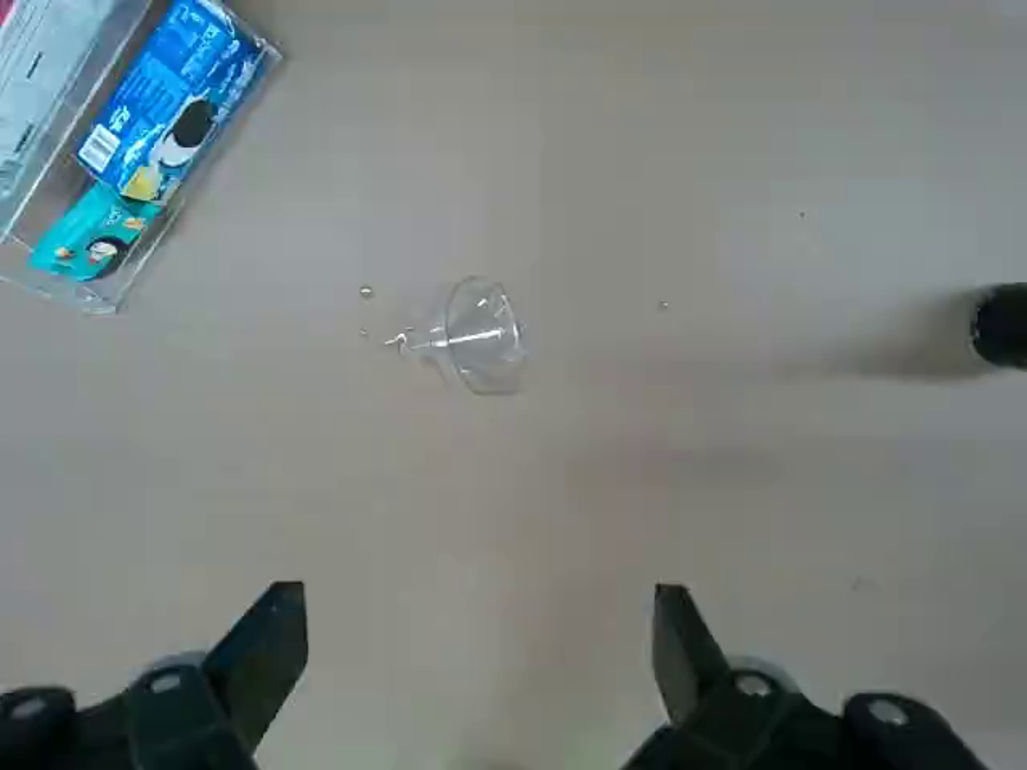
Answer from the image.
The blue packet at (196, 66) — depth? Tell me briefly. Roughly 535 mm from the viewpoint.
